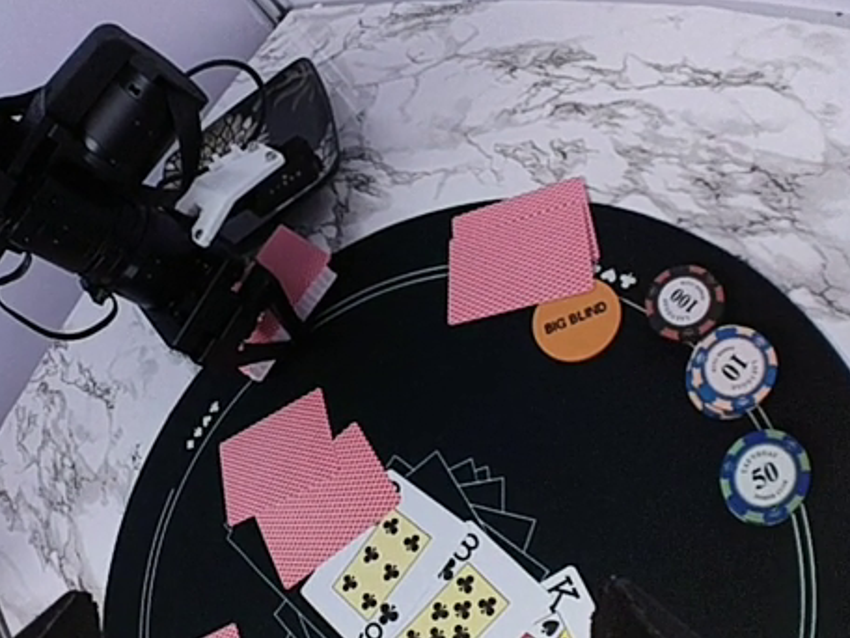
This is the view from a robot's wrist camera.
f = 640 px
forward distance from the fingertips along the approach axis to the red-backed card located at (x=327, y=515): 20 centimetres
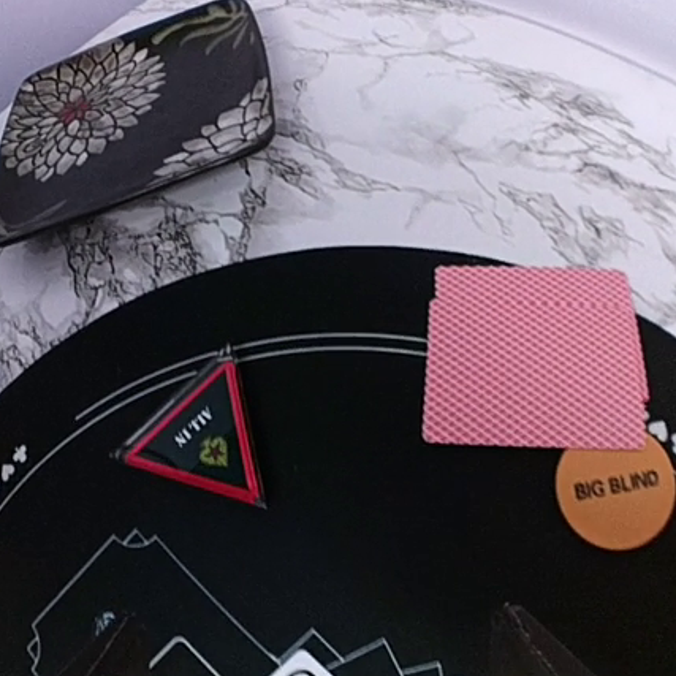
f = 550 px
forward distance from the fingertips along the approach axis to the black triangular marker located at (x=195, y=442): 12 centimetres
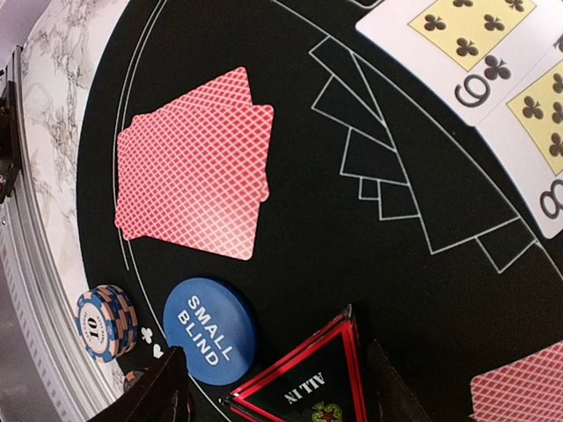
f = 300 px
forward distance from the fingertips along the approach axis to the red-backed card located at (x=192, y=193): 6 centimetres
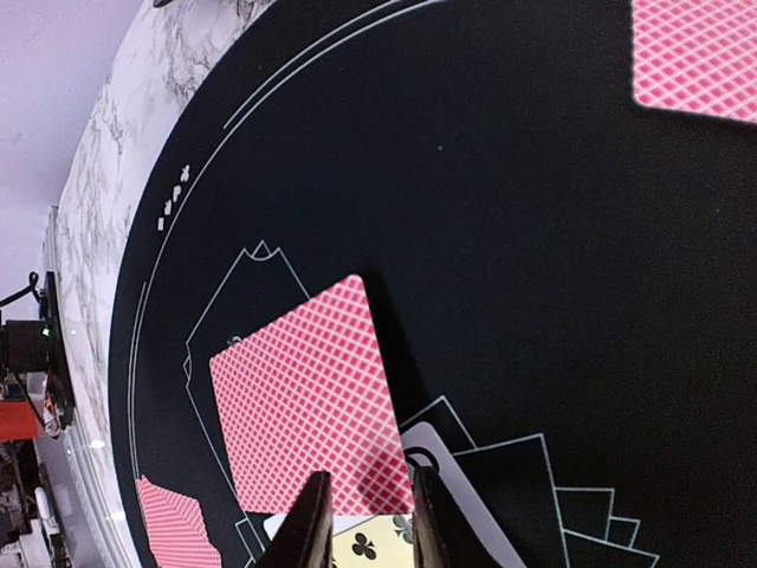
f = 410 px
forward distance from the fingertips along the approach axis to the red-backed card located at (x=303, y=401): 3 centimetres
